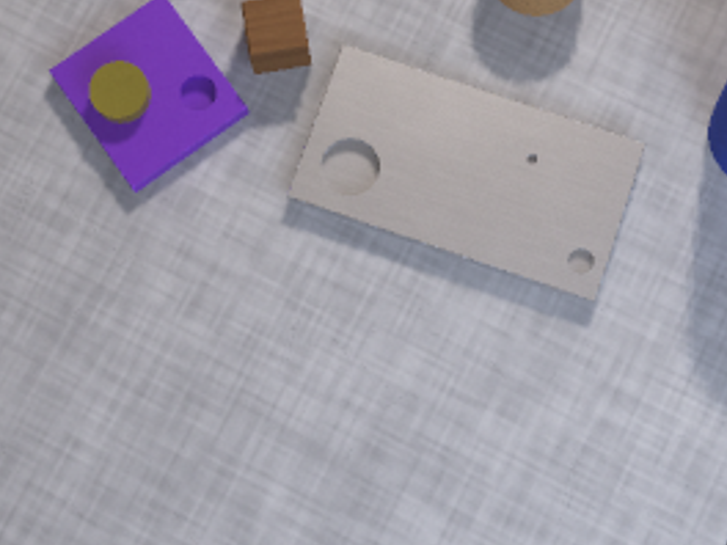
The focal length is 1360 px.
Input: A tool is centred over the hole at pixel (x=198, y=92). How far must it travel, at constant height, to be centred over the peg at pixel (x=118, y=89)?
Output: 4 cm
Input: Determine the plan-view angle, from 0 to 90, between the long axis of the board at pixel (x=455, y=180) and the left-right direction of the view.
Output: 19 degrees
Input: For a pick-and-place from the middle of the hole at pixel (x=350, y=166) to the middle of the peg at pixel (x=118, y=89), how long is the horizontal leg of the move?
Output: 13 cm
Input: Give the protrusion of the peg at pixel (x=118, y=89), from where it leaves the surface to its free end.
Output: 1 cm
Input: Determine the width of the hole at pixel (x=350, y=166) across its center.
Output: 3 cm
